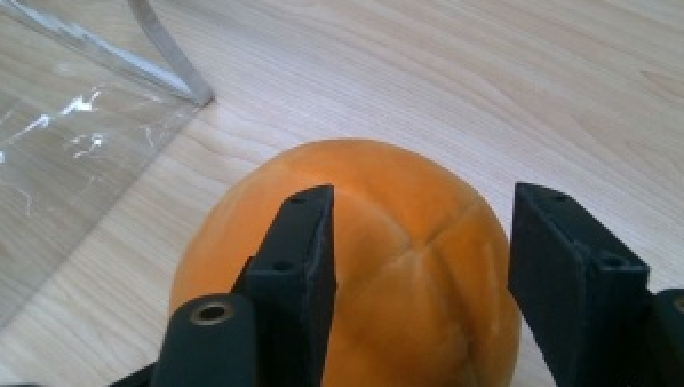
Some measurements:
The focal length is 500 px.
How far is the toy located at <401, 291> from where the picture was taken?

The toy located at <401, 291> is at a depth of 10.9 cm.

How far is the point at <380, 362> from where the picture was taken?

The point at <380, 362> is at a depth of 10.3 cm.

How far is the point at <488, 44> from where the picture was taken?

The point at <488, 44> is at a depth of 31.5 cm.

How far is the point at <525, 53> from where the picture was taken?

The point at <525, 53> is at a depth of 30.9 cm.

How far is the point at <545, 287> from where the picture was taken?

The point at <545, 287> is at a depth of 8.4 cm.

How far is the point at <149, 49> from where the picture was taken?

The point at <149, 49> is at a depth of 33.2 cm.

